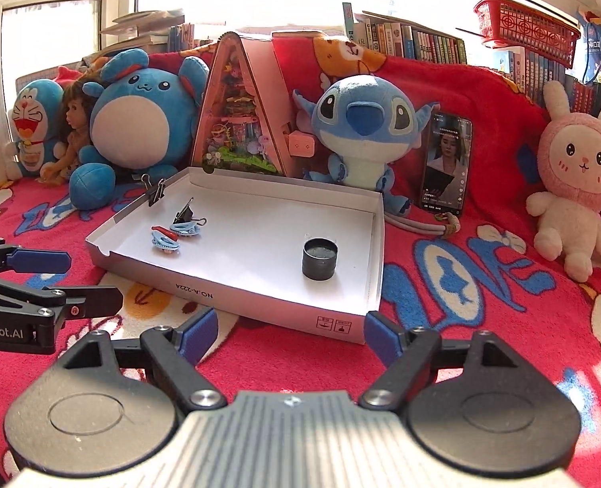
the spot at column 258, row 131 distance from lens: 40.5 centimetres
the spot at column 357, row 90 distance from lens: 33.4 centimetres
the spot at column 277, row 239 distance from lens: 33.9 centimetres
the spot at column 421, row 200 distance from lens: 43.3 centimetres
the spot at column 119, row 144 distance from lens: 39.2 centimetres
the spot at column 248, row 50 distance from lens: 33.3 centimetres
